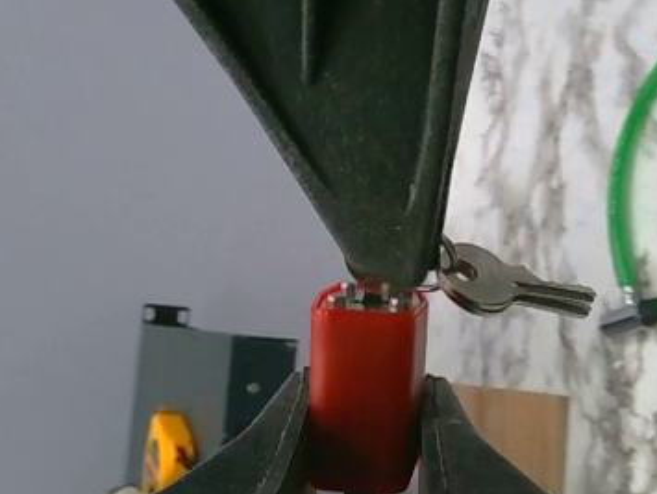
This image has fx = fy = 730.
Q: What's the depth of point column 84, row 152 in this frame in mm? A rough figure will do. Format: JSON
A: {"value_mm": 711}
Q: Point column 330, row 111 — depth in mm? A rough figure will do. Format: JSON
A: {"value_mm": 117}
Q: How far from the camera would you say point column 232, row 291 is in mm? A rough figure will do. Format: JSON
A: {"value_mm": 757}
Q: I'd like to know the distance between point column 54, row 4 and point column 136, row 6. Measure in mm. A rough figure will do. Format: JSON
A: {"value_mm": 73}
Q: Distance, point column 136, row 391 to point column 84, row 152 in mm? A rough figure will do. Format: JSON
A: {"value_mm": 228}
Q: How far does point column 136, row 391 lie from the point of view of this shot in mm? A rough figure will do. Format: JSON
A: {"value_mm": 692}
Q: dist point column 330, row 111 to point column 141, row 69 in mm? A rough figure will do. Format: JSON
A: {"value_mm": 669}
